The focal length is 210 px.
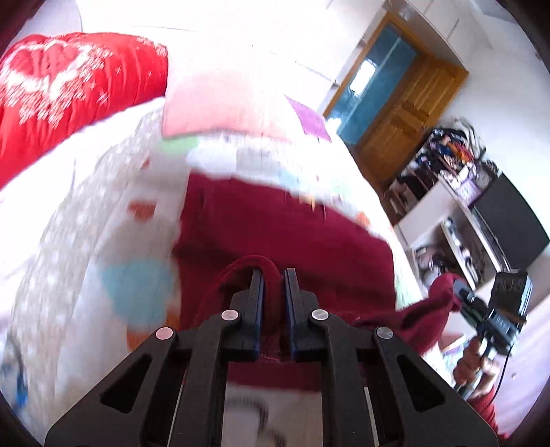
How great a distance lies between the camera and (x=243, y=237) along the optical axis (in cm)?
27.9

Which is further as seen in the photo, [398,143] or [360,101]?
[360,101]

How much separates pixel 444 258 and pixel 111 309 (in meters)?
1.947

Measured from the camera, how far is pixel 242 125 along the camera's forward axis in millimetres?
471

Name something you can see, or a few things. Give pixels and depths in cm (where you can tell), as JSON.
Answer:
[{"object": "dark maroon knit garment", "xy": [275, 224], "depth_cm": 32.4}, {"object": "bright red patterned cushion", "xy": [69, 79]}]

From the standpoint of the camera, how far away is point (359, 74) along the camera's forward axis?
2.228 m

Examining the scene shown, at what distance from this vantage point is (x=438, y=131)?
152.8 cm

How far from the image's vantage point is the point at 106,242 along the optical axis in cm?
20.7

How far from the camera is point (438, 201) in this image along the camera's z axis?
1.290 m

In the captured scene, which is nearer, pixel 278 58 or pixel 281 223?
pixel 281 223

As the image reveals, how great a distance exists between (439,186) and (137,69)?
1.937m

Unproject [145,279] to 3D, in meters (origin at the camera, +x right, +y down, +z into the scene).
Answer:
(-0.146, 0.062, 0.208)

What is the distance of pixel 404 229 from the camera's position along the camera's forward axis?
1.587 meters

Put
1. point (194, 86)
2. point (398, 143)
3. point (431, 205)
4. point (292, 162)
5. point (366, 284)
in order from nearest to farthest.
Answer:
point (366, 284)
point (194, 86)
point (292, 162)
point (431, 205)
point (398, 143)

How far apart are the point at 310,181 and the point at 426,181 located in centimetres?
189.3

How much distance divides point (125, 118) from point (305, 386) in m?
0.636

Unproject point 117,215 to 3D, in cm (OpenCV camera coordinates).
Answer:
(-21.5, -1.3, 23.9)

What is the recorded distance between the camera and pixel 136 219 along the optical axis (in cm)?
25.0
